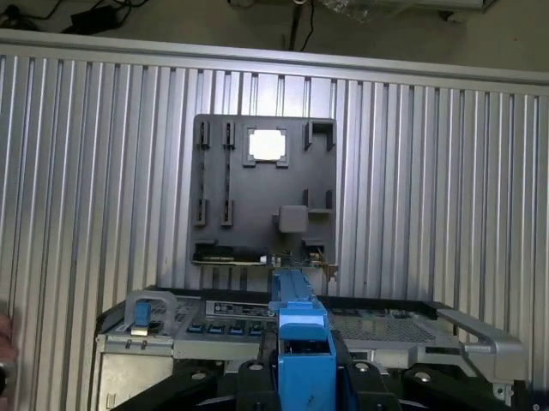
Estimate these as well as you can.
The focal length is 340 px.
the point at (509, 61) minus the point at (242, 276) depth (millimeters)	949
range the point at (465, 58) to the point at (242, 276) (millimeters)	1466
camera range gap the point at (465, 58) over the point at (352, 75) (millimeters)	912
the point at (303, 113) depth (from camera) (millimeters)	500
